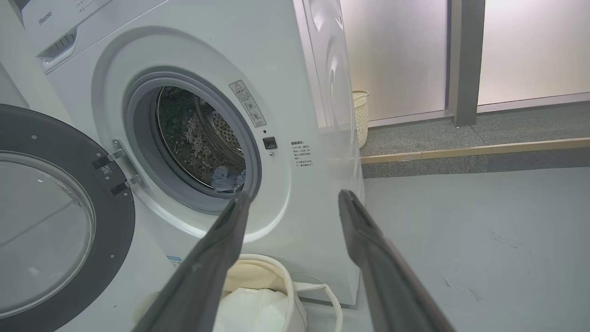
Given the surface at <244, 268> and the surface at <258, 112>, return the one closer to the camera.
the surface at <258, 112>
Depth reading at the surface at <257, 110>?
395 mm
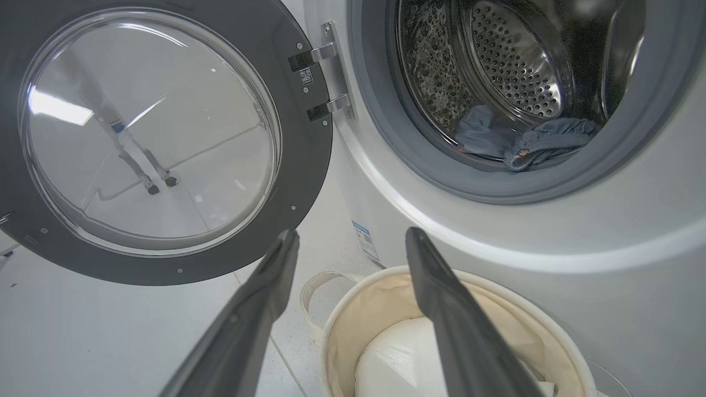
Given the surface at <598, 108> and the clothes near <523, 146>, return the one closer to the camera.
the clothes near <523, 146>
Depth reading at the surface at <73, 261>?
381 mm
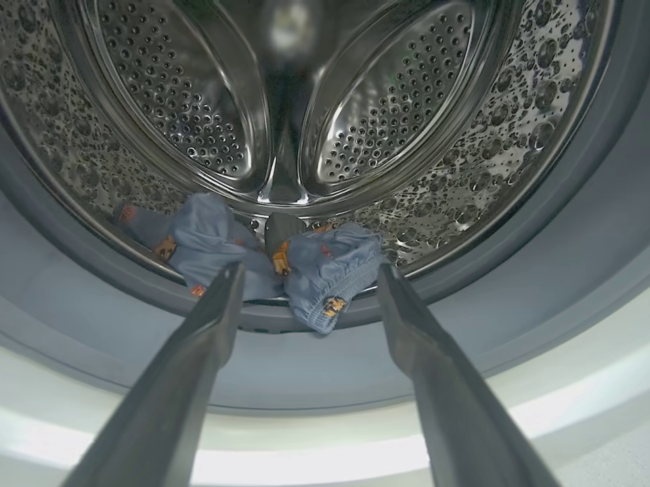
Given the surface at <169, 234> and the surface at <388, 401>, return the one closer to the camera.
the surface at <388, 401>
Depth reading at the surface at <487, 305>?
193 mm
